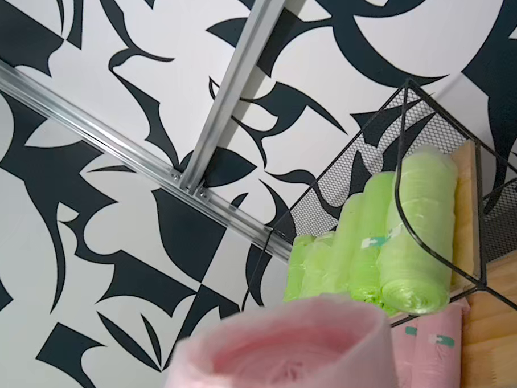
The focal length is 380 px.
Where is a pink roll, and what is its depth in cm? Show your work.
Location: (438, 354)
Opposite edges: (415, 348), (460, 353)
Span in pixels = √((460 - 415)² + (353 - 348)²) = 45 px
Physical span ≈ 5.1 cm
Depth = focal length × physical span / span in pixels = 380 × 5.1 / 45 = 43.1 cm
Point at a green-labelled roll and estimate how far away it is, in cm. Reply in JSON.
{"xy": [415, 278], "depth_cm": 27.8}
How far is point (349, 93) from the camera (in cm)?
51.9
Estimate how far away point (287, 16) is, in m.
0.469
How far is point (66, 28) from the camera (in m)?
0.585
